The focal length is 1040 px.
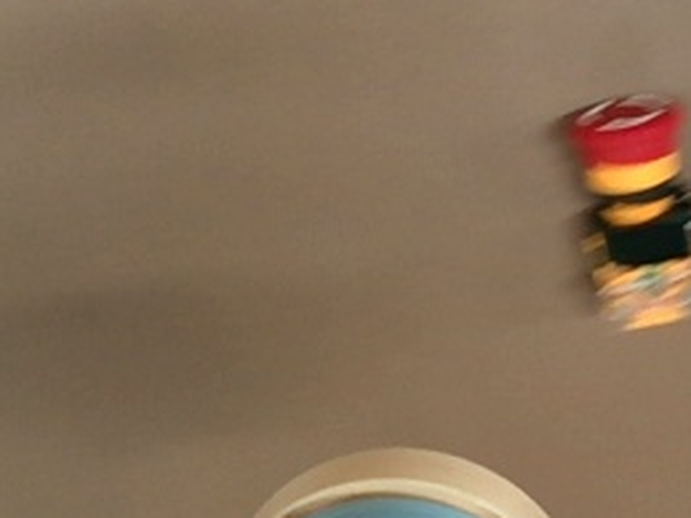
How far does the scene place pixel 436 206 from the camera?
38.0 cm

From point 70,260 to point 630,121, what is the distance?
0.690ft

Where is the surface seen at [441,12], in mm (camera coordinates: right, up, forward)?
(34, 86, 357)

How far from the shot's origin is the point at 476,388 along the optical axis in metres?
0.40

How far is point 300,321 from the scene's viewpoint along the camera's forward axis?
1.307ft

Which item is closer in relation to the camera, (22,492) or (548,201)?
(548,201)

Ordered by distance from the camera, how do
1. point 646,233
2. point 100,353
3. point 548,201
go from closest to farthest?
point 646,233
point 548,201
point 100,353

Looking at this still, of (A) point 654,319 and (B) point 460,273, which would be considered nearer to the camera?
(A) point 654,319

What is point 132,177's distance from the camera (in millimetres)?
384

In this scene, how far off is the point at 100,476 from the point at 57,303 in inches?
2.97

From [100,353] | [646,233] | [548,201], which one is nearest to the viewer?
[646,233]

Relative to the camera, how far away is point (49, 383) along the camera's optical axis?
0.41m

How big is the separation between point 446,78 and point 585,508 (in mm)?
186

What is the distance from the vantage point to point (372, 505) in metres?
0.16

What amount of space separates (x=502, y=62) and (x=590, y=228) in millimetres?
69

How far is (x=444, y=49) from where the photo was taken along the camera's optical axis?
36.1 centimetres

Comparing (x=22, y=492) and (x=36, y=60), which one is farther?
(x=22, y=492)

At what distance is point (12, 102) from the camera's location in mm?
377

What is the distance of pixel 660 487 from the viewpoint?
16.27 inches

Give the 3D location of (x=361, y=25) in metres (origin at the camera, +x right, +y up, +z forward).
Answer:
(0.006, 0.081, 0.360)

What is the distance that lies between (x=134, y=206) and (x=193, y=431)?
0.307 feet

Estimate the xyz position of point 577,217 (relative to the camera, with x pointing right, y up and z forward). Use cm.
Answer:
(8.7, 1.5, 37.8)

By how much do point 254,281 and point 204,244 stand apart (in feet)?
0.08
